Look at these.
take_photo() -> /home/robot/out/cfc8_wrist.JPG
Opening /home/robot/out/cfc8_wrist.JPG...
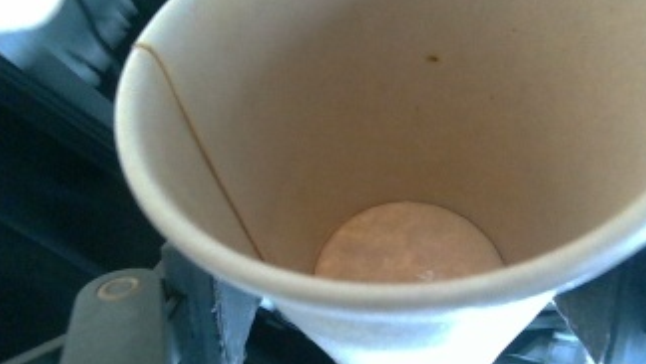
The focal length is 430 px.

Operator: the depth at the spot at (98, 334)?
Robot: Roughly 6.1 centimetres.
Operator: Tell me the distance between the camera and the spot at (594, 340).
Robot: It's roughly 7.4 centimetres from the lens.
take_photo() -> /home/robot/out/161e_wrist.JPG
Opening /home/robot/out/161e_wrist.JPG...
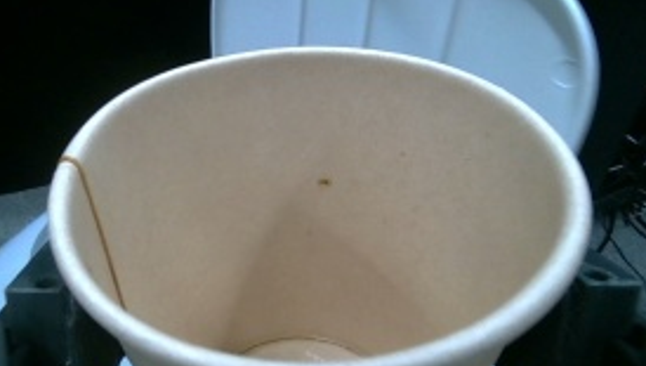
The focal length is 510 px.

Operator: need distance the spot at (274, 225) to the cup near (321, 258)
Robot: Around 1.8 centimetres, point to point.
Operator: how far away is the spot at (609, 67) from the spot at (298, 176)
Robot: It's about 157.4 centimetres.
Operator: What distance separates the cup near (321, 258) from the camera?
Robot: 14.3 centimetres, roughly.
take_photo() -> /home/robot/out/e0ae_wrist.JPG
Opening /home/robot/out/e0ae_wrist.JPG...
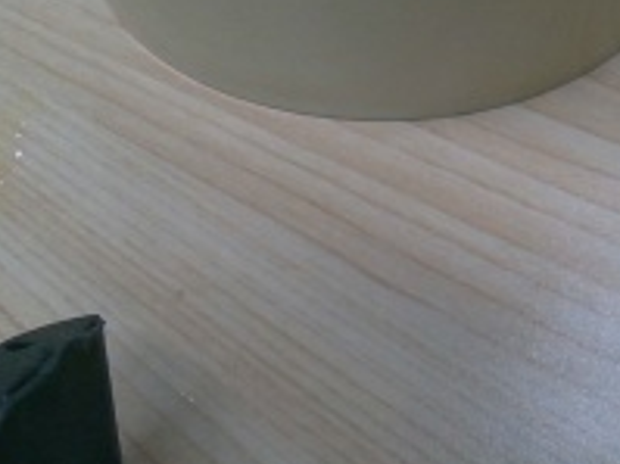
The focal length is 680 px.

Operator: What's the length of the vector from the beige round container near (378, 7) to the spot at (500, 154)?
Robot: Around 3.4 centimetres, point to point.
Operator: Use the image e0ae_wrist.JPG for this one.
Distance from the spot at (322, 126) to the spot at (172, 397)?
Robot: approx 5.5 centimetres
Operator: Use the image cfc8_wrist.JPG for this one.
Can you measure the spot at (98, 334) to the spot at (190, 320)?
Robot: Looks like 1.7 centimetres.
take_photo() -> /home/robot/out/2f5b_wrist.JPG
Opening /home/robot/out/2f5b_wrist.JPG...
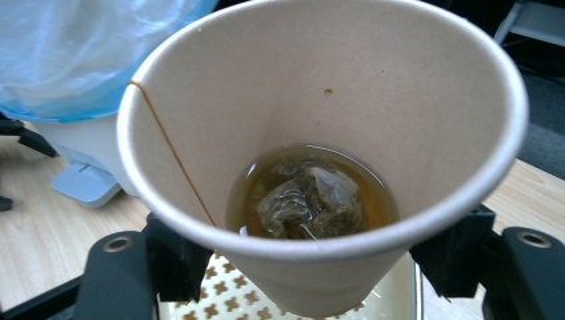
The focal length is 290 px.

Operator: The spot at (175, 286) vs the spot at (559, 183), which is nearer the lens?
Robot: the spot at (175, 286)
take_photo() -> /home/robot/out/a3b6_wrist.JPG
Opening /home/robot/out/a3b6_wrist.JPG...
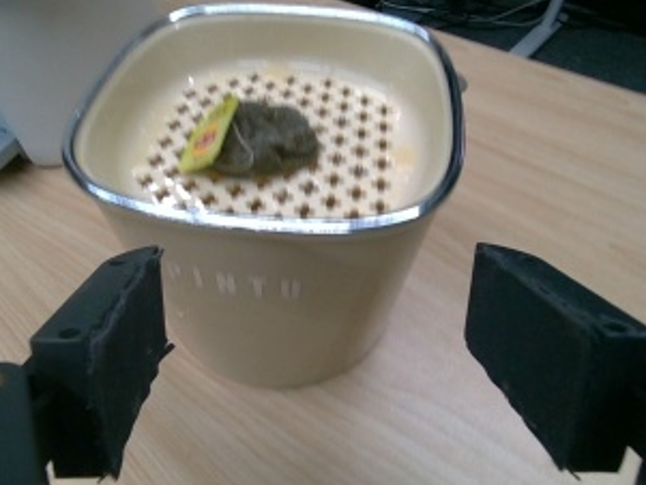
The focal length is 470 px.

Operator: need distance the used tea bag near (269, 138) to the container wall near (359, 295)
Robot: 7.0 centimetres or so.
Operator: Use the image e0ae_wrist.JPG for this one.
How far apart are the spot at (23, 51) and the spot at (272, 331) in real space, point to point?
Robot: That's roughly 8.0 centimetres.
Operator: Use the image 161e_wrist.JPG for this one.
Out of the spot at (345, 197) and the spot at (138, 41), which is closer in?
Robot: Closer: the spot at (345, 197)
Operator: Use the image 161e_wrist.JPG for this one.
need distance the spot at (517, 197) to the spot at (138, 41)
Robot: Best guess: 131.3 centimetres.
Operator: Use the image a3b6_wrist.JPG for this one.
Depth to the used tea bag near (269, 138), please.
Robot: Roughly 18.2 centimetres from the viewpoint.
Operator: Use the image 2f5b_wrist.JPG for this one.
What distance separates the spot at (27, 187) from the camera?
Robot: 33.7 centimetres or so.
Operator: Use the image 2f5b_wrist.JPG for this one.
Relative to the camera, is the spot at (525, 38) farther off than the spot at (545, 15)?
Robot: yep
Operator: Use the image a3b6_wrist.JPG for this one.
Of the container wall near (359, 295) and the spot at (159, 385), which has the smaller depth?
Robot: That would be the container wall near (359, 295).
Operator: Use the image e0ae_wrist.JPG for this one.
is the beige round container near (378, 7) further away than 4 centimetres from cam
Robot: yep
